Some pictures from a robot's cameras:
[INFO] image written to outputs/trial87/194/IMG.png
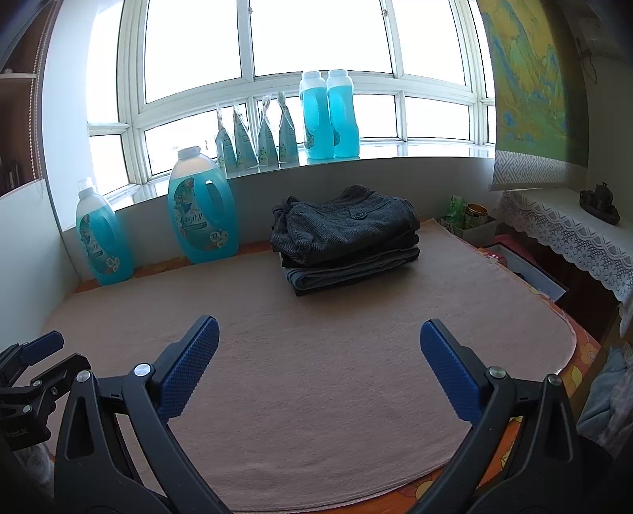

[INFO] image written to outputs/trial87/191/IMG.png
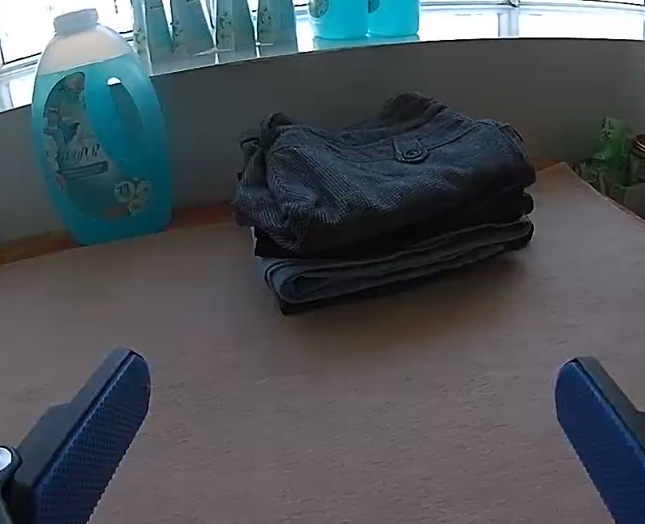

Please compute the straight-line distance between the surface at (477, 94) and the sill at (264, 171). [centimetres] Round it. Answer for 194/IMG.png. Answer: Best guess: 179 cm.
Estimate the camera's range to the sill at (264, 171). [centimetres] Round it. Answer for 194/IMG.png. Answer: Roughly 58 cm from the viewpoint.
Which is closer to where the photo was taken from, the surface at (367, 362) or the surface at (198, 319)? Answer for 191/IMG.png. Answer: The surface at (367, 362) is closest.
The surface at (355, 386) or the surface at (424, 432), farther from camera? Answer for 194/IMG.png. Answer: The surface at (355, 386), it's more distant.
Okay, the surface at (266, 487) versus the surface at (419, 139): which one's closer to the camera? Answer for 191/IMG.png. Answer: the surface at (266, 487)
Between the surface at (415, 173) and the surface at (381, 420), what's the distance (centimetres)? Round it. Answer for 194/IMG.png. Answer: That's roughly 65 cm.
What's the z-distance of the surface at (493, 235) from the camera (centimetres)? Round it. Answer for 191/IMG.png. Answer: 44 cm from the camera.
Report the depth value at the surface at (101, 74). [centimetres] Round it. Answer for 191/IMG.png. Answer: The camera is 49 cm from the surface at (101, 74).
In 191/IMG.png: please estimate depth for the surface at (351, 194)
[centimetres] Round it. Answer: Roughly 40 cm.
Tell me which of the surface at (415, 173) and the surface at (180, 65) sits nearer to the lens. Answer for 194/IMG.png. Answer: Going with the surface at (415, 173).
